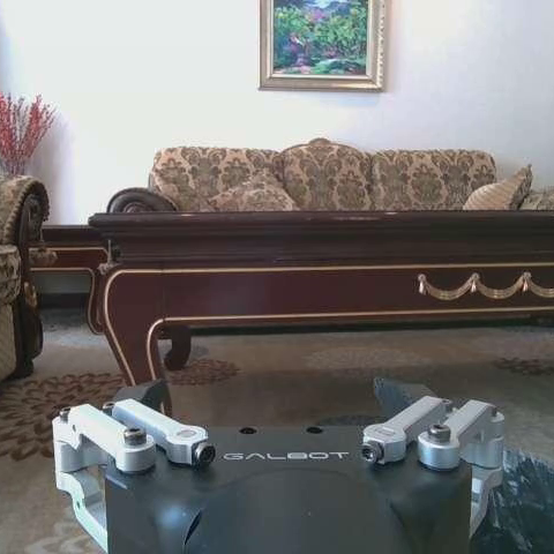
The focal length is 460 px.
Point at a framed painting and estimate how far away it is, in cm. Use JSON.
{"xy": [321, 45], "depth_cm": 283.1}
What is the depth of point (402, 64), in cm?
289.3
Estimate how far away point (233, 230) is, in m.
0.831
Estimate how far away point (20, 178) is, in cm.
145.0
